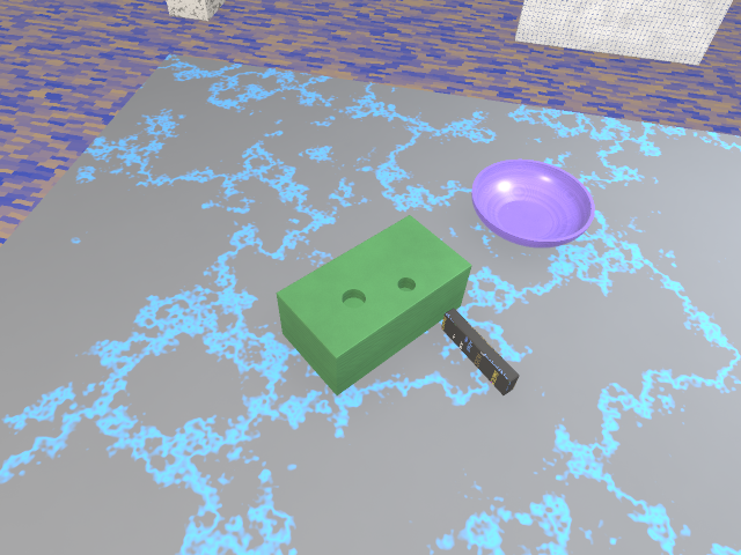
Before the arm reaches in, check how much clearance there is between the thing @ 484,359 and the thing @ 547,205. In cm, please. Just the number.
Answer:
8.7
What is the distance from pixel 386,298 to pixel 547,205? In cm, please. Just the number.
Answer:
21.8
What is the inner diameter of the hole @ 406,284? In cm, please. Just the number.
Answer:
1.2
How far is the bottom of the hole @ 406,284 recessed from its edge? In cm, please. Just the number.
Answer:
1.1
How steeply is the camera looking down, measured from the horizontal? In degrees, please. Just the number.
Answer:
50
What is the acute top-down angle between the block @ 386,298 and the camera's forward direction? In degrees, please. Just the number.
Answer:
47
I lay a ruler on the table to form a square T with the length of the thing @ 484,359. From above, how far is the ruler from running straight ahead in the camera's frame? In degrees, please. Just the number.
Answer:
55
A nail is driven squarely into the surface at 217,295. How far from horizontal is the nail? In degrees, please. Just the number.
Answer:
90
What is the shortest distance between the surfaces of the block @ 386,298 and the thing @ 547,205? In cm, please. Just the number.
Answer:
6.3
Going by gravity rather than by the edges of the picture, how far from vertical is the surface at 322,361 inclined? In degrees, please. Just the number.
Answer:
0
